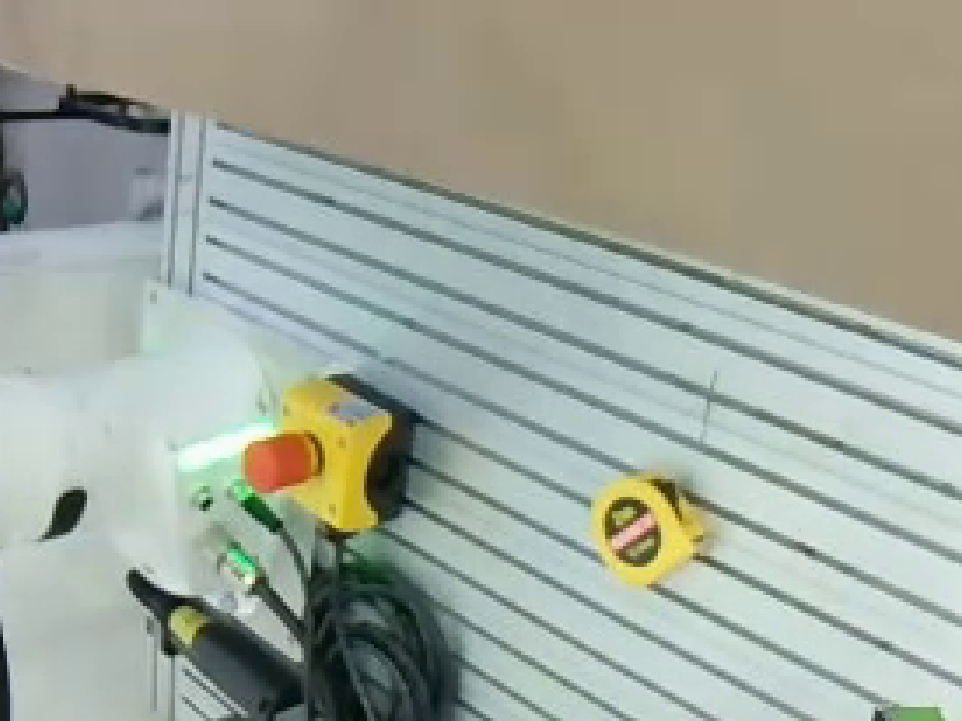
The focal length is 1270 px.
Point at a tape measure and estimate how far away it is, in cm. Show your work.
Location: (641, 519)
Opposite edges: (614, 483), (674, 573)
Span in the image = √((674 - 614)² + (573 - 483)²) = 108 px
Physical span ≈ 5.9 cm
Depth = focal length × physical span / span in the image = 1270 × 5.9 / 108 = 69.4 cm
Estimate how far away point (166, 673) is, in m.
1.102
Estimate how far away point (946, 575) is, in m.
0.589
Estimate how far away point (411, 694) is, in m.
0.840
